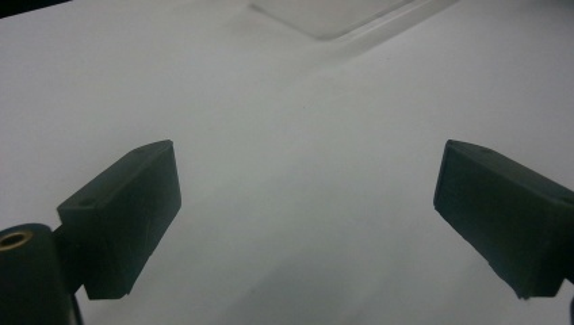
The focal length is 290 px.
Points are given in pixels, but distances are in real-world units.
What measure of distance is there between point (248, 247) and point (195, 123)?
0.098m

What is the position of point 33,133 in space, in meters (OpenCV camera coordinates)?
(-0.170, -0.020, 0.195)

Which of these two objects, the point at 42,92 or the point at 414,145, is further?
the point at 42,92

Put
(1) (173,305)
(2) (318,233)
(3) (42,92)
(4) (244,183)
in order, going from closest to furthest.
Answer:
(1) (173,305), (2) (318,233), (4) (244,183), (3) (42,92)

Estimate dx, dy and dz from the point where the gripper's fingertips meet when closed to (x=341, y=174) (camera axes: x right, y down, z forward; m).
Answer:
(0.021, 0.004, 0.055)

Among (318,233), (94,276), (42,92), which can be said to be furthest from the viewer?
(42,92)

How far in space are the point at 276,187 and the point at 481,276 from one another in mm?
103

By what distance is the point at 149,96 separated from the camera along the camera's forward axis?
220 mm

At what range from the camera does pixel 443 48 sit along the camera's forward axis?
25.4cm

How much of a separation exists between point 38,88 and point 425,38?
0.329 m

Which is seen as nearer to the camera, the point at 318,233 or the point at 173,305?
the point at 173,305

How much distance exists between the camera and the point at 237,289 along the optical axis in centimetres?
12.6

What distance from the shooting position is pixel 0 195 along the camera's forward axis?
0.530ft

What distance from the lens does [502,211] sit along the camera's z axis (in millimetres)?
70

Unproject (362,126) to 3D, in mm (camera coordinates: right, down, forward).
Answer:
(49, -24, 192)

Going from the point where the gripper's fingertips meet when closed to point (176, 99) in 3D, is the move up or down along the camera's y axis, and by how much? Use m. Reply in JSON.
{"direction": "up", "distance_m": 0.049}

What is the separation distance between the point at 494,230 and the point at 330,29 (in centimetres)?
25.6

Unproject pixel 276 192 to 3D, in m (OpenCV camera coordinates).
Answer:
(-0.006, 0.016, 0.159)

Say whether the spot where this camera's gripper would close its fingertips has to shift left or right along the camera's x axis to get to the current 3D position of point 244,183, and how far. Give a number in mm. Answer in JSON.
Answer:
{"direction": "left", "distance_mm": 34}

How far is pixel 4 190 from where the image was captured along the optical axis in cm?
16.4

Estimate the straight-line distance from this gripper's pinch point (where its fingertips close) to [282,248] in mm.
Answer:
48

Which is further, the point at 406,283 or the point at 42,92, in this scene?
the point at 42,92

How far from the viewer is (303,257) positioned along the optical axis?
0.440 ft

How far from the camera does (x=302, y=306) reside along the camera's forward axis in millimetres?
121

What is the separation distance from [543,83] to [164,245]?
27.9 centimetres

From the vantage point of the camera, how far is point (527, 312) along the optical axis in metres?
0.117

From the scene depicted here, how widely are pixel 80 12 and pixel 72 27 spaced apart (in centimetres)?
3.7
